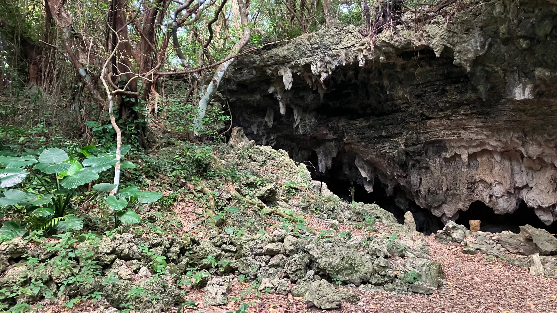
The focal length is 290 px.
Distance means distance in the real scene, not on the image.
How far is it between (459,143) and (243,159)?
620 cm

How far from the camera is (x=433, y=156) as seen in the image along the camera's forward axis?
9.03 metres

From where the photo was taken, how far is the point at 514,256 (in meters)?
4.99

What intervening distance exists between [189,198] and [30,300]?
7.67 feet

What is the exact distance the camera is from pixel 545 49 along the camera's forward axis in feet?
17.8

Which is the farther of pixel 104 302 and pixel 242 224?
pixel 242 224

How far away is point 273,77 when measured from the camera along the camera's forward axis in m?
8.73

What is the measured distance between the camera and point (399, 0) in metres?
6.36

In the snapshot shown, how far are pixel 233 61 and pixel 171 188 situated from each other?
4.45 meters

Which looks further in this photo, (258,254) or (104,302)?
(258,254)

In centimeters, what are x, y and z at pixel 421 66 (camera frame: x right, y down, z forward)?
(356, -224, 734)

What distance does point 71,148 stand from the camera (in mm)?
3943

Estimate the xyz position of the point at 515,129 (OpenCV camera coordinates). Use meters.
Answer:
(5.97, -0.69, 7.44)

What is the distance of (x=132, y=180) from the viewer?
169 inches

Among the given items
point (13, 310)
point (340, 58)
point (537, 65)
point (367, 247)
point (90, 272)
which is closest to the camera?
point (13, 310)

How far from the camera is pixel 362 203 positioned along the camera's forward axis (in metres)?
6.56

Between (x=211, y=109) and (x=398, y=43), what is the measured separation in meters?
4.41

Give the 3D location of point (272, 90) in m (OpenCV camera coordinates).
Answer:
(-0.18, -2.02, 8.97)

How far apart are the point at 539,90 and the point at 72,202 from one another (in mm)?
8566

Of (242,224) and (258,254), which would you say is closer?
(258,254)

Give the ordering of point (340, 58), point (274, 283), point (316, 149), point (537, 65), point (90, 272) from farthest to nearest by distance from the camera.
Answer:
1. point (316, 149)
2. point (340, 58)
3. point (537, 65)
4. point (274, 283)
5. point (90, 272)

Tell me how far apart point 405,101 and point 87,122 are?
769 centimetres

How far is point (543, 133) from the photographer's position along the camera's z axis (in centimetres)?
713
